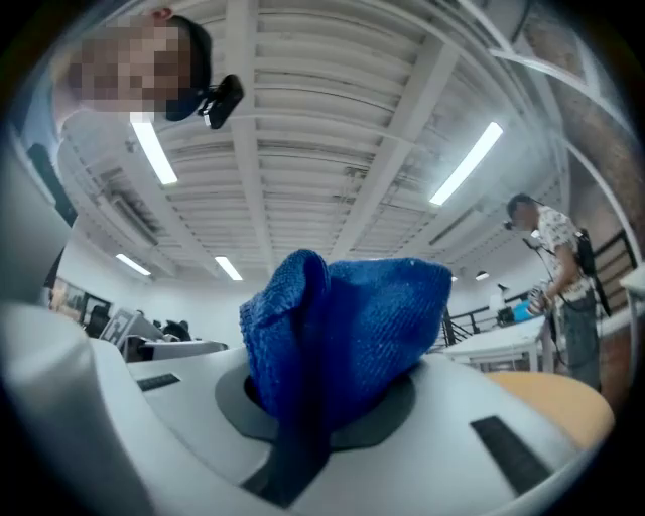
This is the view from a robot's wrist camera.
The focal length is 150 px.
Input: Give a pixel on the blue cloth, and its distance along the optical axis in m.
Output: 343,334, 0.09 m
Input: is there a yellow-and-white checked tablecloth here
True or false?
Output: false
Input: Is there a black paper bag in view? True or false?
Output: false
